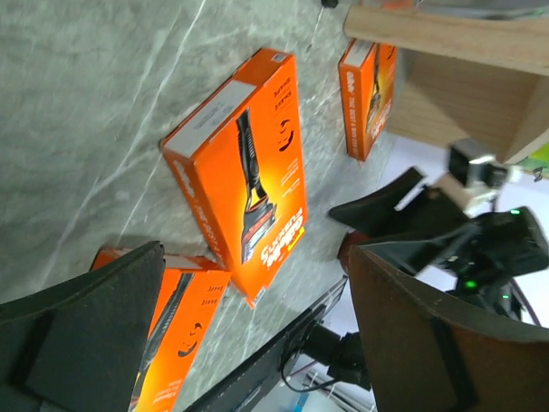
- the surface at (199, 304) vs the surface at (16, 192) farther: surface at (199, 304)
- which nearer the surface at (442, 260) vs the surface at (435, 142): surface at (442, 260)
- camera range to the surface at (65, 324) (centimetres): 7.7
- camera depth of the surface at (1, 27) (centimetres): 10.4
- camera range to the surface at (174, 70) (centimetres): 16.8
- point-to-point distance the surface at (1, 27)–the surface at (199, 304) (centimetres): 17.2
